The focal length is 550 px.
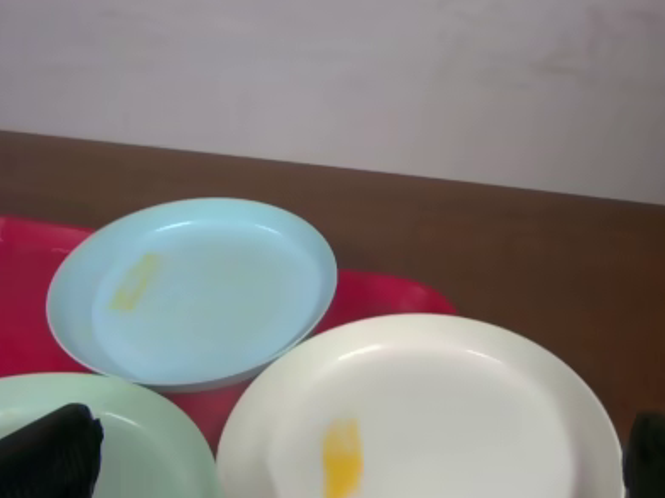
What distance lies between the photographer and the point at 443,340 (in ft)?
1.07

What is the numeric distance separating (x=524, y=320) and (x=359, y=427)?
0.17m

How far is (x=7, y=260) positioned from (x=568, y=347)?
1.381 feet

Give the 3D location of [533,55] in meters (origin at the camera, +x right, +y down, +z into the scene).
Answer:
(0.201, -0.194, 0.536)

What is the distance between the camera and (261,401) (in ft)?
0.97

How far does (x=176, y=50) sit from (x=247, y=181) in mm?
162

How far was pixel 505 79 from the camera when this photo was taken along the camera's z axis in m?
0.55

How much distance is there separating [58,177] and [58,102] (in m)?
0.13

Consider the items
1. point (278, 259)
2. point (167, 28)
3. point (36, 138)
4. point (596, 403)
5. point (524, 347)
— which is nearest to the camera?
point (596, 403)

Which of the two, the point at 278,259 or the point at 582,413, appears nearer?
the point at 582,413

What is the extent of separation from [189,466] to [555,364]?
0.632ft

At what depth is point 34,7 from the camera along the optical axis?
0.59m

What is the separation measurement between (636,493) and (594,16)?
53.6cm

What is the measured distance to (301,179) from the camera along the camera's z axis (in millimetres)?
596

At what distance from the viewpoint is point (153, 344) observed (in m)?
0.35

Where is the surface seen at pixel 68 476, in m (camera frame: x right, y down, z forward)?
(-0.041, 0.036, 0.089)

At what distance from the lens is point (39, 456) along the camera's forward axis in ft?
0.27

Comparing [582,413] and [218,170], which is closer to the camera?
[582,413]

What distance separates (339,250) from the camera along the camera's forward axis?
473 mm

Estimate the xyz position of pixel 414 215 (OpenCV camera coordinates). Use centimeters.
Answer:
(8.0, -3.3, 53.6)

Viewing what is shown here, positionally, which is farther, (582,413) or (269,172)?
(269,172)

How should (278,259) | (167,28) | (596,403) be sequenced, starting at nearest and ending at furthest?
(596,403)
(278,259)
(167,28)

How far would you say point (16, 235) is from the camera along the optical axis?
454 mm
